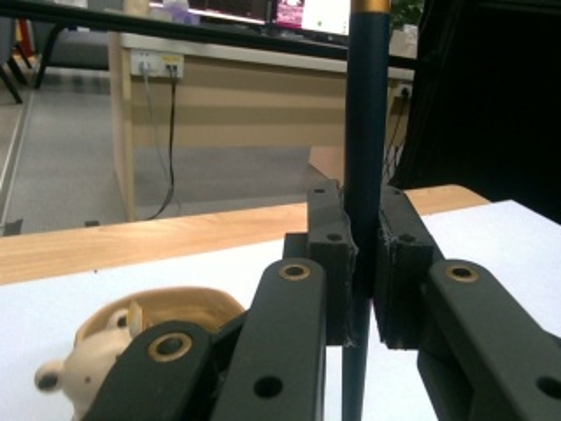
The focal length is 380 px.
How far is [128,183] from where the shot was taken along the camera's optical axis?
5.228 ft

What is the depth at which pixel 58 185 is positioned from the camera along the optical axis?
1.853m

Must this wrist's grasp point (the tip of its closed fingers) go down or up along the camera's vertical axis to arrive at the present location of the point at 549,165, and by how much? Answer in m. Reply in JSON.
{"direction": "up", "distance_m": 0.136}

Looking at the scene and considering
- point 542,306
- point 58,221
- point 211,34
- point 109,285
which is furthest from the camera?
point 58,221

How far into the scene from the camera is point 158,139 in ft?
4.863

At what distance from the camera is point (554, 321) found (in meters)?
0.334

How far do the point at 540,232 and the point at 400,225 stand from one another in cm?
53.1

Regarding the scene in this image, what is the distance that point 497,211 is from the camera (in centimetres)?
53.8

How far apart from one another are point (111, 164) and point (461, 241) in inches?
80.07

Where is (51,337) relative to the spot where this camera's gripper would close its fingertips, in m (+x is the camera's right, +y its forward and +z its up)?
(-0.167, 0.148, -0.080)

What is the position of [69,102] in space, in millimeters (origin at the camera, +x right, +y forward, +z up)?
(-1542, 2929, 793)

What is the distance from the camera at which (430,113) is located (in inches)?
55.17

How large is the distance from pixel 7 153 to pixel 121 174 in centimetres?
80.7

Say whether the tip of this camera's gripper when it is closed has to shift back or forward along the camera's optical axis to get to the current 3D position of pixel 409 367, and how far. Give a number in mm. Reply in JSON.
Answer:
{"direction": "forward", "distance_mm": 160}

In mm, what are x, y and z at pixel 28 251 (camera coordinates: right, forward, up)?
(-225, 362, -37)

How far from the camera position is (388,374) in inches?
10.36

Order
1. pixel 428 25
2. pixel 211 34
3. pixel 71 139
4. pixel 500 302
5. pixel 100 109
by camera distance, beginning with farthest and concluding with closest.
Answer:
1. pixel 100 109
2. pixel 71 139
3. pixel 428 25
4. pixel 211 34
5. pixel 500 302

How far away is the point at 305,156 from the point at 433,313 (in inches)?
97.46

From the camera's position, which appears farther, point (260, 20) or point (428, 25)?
point (260, 20)

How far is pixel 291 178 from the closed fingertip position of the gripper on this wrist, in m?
2.107

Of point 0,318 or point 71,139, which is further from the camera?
point 71,139

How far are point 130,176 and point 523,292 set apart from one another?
1.482 meters

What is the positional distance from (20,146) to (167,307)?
2.404 meters

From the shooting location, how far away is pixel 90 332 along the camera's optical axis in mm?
174

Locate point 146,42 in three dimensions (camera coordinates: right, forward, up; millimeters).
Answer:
(-442, 1302, 556)

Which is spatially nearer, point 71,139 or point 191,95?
point 191,95

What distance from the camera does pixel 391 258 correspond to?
77 mm
